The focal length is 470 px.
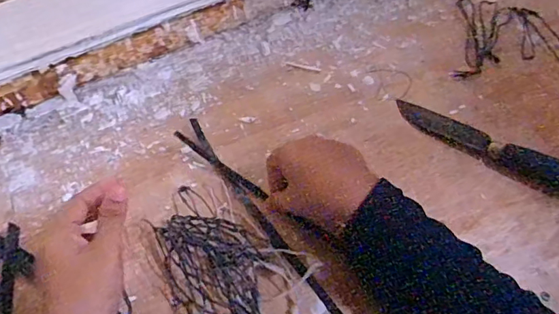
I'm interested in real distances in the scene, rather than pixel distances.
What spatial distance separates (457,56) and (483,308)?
1.033 feet

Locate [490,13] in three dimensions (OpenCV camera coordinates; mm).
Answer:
(277, -188, 601)

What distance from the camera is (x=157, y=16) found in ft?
1.736

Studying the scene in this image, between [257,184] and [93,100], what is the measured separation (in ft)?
0.707

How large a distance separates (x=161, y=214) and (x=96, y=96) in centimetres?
17.6

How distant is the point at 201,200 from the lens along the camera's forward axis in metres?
0.460

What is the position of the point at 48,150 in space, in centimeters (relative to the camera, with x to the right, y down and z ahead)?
(-23.9, -0.7, 50.0)

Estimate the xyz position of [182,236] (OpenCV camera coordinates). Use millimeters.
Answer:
(-86, 69, 431)

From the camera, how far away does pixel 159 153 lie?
0.496 m

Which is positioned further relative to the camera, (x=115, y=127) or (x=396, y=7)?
(x=396, y=7)

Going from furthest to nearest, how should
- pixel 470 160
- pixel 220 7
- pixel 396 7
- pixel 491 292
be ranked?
pixel 396 7 → pixel 220 7 → pixel 470 160 → pixel 491 292

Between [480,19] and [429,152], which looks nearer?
[429,152]

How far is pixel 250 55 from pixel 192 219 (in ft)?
0.749

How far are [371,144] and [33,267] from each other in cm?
33.7

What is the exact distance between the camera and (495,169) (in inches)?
18.98

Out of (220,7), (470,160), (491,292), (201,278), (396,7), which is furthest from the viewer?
(396,7)

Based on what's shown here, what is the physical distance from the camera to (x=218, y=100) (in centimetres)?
53.4

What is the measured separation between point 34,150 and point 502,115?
0.507 m

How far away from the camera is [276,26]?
0.599 metres

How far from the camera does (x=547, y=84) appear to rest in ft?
1.810

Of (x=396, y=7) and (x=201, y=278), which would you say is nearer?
(x=201, y=278)

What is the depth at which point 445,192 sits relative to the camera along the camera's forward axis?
1.553 feet

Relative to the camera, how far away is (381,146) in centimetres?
50.4
